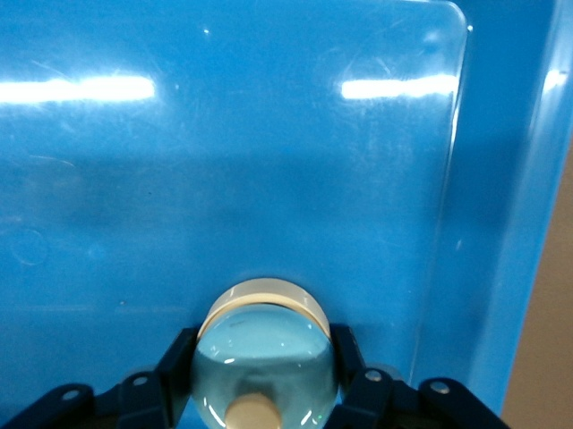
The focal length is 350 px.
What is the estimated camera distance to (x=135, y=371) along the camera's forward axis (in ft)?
0.520

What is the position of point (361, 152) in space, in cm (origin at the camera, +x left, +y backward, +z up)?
(-2.8, -13.6, 2.5)

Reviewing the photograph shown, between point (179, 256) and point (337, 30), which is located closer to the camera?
point (337, 30)

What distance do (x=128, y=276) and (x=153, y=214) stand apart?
0.103ft

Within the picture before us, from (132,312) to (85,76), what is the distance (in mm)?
100

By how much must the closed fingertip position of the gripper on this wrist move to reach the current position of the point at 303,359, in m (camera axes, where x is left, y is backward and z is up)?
(-0.016, 0.041, 0.008)

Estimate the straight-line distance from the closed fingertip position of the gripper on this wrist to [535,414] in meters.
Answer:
0.134

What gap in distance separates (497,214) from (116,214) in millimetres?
145

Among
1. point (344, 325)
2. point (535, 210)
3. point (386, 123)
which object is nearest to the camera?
point (535, 210)

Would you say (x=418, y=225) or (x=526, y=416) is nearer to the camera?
(x=418, y=225)

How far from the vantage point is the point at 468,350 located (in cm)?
12.5

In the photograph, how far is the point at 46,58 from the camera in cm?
13.1

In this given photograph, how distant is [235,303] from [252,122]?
0.072m

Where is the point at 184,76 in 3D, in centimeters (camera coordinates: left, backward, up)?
(3.9, -13.1, 5.3)

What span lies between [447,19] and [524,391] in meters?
0.168

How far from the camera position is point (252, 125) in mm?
134

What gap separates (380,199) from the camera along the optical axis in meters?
0.140

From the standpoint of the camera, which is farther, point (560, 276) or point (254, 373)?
point (560, 276)

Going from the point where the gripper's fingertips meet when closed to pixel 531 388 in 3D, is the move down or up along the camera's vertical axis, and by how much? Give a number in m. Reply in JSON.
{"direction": "down", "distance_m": 0.021}

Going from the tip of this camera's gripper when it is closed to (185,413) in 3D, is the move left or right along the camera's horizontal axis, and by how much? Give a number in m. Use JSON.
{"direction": "left", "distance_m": 0.040}

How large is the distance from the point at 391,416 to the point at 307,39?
0.129 m

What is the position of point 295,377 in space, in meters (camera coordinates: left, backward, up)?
(-0.003, -0.121, -0.057)

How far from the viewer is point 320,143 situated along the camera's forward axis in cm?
13.6

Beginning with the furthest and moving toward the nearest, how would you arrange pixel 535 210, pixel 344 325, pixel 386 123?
pixel 344 325 > pixel 386 123 > pixel 535 210

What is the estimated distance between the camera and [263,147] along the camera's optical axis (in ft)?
0.447

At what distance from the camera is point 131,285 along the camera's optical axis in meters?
0.152

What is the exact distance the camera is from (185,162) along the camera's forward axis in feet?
0.455
